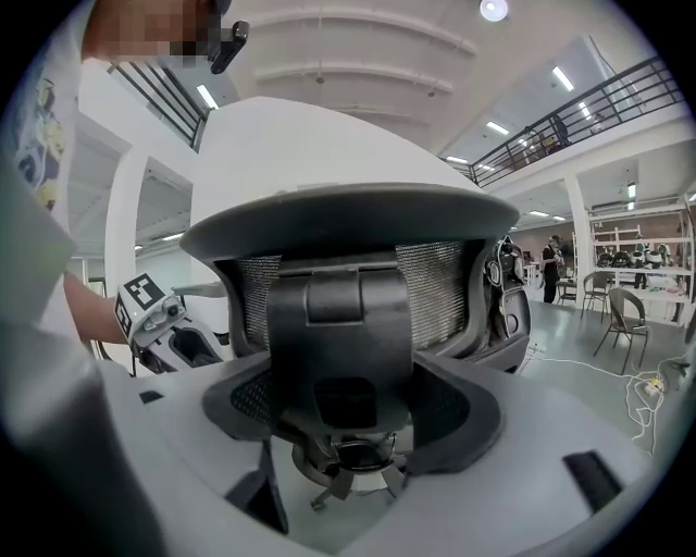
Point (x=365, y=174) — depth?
~1.63 m
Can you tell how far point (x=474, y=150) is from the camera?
~4.02 m
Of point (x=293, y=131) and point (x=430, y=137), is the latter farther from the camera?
yes
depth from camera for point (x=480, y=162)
~3.46 m
